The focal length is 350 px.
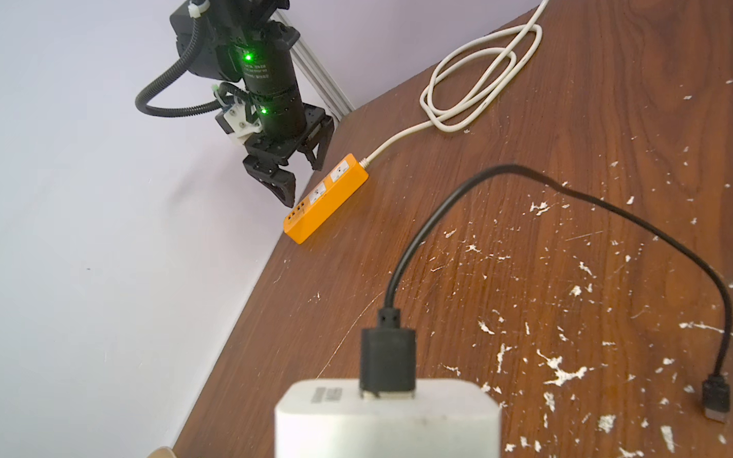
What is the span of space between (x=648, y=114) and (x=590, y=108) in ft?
0.183

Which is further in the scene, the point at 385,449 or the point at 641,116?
the point at 641,116

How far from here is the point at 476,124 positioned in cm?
45.0

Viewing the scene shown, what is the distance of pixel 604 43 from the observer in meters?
0.385

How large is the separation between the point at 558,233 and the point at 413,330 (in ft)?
0.836

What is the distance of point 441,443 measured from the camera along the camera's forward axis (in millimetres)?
61

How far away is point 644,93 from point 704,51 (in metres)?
0.050

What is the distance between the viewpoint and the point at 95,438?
44.8cm

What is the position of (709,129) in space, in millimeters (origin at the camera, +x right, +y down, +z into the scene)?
(254, -69, 253)

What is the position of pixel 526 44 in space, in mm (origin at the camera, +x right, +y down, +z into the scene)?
(214, -225, 481)

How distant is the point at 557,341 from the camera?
0.751ft

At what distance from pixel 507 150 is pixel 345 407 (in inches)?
14.70

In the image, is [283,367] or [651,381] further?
[283,367]

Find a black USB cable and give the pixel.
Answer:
(716, 392)

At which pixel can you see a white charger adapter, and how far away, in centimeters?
(386,452), 6.1 centimeters

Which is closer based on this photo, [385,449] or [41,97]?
[385,449]

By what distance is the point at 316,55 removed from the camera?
0.765 m

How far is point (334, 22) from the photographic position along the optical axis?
696 millimetres

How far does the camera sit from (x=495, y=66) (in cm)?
48.5
